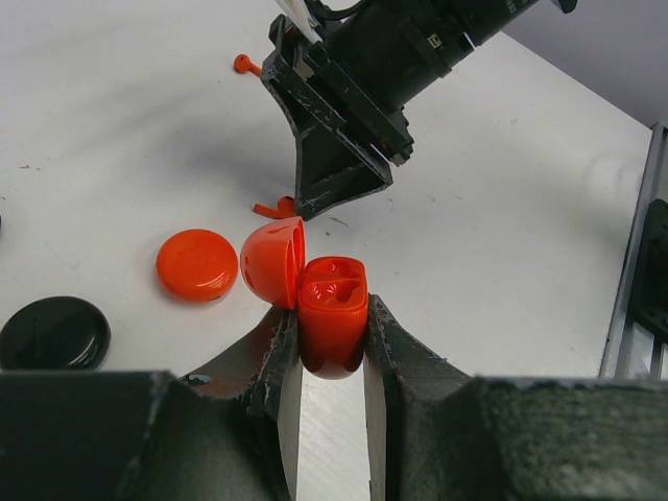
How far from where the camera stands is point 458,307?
0.31 metres

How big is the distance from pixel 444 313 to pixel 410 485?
9.86 inches

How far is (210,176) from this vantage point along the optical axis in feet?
1.01

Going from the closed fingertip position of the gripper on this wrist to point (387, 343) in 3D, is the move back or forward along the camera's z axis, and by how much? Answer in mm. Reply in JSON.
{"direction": "back", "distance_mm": 53}

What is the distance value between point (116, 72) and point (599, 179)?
508 millimetres

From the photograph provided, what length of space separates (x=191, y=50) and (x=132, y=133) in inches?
4.78

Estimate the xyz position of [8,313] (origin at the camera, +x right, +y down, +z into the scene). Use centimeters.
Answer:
(-17.7, 3.2, 21.9)

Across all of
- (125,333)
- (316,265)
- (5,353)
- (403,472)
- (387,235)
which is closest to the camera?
(403,472)

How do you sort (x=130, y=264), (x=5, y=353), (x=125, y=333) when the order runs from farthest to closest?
(x=130, y=264), (x=125, y=333), (x=5, y=353)

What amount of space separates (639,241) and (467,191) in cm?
20.5

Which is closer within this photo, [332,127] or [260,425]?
[260,425]

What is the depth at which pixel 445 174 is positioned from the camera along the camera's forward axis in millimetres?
389

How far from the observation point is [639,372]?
333 mm

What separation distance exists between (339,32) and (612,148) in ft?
1.50

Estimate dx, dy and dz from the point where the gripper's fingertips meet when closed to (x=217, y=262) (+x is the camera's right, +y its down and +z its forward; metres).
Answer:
(-0.072, -0.013, 0.101)

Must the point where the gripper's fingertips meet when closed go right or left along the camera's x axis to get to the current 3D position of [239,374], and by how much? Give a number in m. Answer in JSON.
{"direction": "left", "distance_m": 0.018}

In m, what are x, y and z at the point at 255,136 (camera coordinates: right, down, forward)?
(-0.067, -0.099, 0.344)

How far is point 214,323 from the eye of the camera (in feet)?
0.82

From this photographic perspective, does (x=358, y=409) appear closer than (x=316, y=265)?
No

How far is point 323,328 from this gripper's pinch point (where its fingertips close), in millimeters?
36

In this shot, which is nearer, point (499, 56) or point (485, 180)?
point (485, 180)

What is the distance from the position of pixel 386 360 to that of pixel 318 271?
5.1cm

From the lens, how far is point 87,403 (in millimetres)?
33

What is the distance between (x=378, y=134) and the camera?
229mm

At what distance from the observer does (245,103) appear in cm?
36.1

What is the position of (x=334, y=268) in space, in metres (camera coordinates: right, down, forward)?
(0.000, 0.005, 0.135)

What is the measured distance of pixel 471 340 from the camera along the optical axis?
0.980 ft
